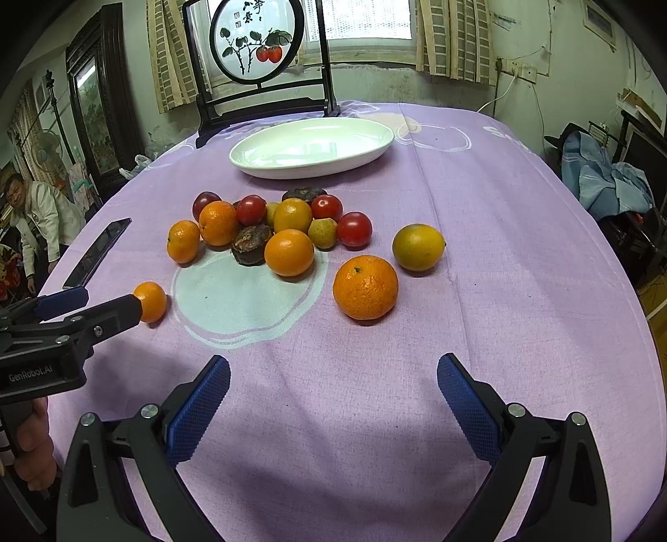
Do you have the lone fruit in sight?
yes
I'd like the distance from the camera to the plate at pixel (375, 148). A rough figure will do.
11 inches
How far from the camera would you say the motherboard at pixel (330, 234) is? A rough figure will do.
can't see any motherboard
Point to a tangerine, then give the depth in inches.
(366, 287), 6 inches
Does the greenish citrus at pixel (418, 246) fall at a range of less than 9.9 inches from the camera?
yes
